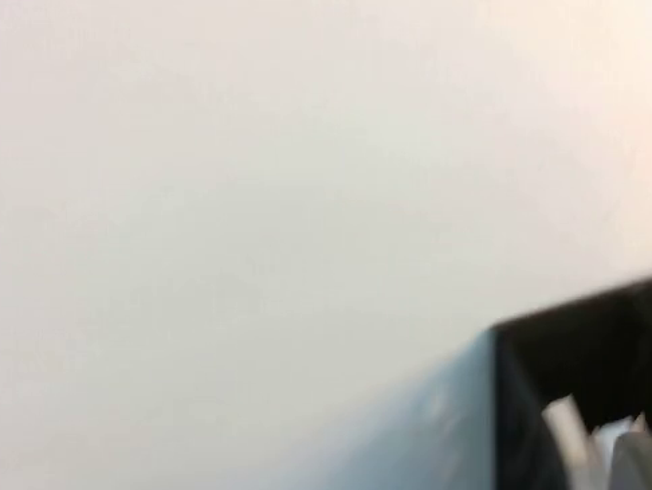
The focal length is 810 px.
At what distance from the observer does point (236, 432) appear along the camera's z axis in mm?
455

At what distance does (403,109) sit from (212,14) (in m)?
0.097

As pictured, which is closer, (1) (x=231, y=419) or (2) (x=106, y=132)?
(2) (x=106, y=132)

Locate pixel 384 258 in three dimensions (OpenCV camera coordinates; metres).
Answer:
(0.030, 0.007, 0.419)

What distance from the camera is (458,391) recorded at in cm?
50.3

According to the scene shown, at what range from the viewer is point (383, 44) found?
354 millimetres

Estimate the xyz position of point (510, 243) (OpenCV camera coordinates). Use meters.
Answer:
(0.102, -0.001, 0.443)

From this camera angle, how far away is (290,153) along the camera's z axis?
1.204ft

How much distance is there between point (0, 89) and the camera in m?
0.316

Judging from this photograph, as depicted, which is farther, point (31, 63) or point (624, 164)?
point (624, 164)

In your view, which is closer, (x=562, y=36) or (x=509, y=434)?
(x=562, y=36)

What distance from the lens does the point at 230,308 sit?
1.323ft

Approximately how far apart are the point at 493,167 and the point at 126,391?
216 mm

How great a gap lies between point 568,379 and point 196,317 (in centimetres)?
23.9

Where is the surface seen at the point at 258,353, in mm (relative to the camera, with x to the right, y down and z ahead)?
(-36, 57, 427)

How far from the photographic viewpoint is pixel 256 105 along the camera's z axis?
35.0cm

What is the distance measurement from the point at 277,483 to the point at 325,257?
6.64 inches

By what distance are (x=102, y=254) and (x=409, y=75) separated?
15.8cm

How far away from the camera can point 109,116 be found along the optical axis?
333mm

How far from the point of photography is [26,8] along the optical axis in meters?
0.305

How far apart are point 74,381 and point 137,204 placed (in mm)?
101
